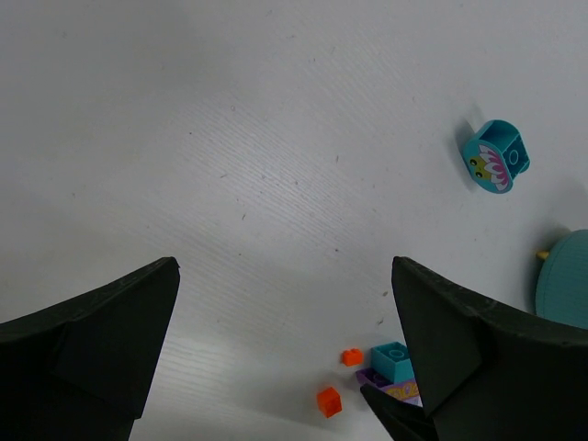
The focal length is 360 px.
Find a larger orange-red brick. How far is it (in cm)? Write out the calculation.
Location: (329, 401)
Endpoints: (323, 390), (335, 413)
Span in the image = √((335 − 323)² + (413 − 390)²) = 26 px
Real span ≈ 2.1 cm
Distance from the camera = focal length × real span ÷ span in the image = 360 × 2.1 ÷ 26 = 29.1 cm
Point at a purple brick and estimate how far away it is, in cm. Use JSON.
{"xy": [390, 388], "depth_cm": 30.0}
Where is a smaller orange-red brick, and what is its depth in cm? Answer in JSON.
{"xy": [351, 356], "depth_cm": 30.9}
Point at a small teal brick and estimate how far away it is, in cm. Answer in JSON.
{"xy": [393, 361], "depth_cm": 30.3}
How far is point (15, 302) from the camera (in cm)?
19.6
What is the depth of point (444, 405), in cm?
9.9
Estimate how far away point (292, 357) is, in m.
0.288
